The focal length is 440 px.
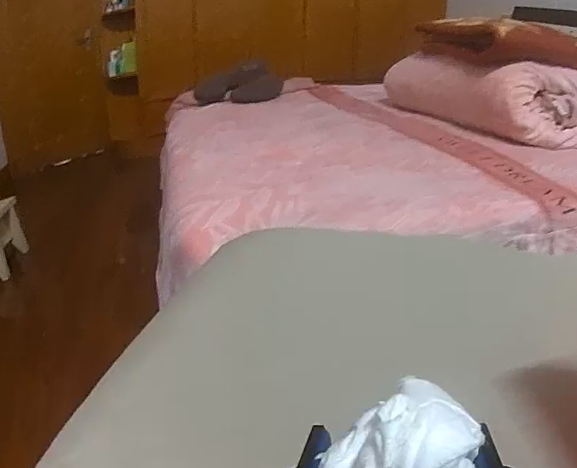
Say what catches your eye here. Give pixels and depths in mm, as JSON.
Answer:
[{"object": "beige table", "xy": [270, 351], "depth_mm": 294}, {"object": "pink bed", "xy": [434, 165], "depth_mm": 832}]

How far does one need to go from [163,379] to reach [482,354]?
0.22 metres

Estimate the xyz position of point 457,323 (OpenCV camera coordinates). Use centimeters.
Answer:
(12.3, 6.4, 29.9)

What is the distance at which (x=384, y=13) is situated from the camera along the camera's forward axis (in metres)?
3.00

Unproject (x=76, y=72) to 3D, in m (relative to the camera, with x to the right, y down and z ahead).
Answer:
(-1.718, -1.323, 3.023)

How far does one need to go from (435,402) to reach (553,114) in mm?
1156

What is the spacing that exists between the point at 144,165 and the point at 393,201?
2.46m

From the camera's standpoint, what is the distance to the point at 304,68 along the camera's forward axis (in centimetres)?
307.1

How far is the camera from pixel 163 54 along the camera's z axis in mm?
2780

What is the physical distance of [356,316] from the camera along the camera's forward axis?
0.32 meters

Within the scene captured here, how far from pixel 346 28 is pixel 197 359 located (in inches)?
125.38

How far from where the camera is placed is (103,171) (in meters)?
2.85

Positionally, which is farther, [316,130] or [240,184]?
[316,130]

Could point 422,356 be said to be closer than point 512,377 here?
No

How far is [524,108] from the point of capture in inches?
37.08

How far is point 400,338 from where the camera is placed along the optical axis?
0.957 feet

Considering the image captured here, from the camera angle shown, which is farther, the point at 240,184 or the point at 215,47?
the point at 215,47

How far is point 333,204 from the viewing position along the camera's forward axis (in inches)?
26.36
